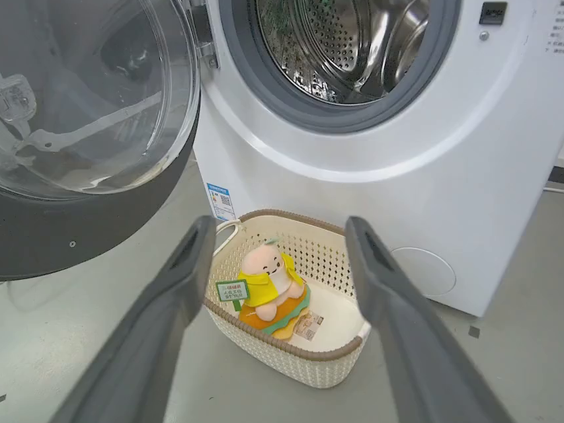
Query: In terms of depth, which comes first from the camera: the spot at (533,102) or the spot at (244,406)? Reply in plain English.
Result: From the camera's viewpoint, the closer of the spot at (533,102) and the spot at (244,406) is the spot at (533,102).
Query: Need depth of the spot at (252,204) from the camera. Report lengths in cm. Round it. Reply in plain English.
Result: Measured from the camera, the spot at (252,204) is 71cm away.
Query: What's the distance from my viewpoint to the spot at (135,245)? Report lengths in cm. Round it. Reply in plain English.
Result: Looking through the camera, the spot at (135,245) is about 85cm away.
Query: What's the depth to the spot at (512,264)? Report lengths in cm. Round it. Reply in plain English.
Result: Judging by eye, the spot at (512,264) is 68cm from the camera.
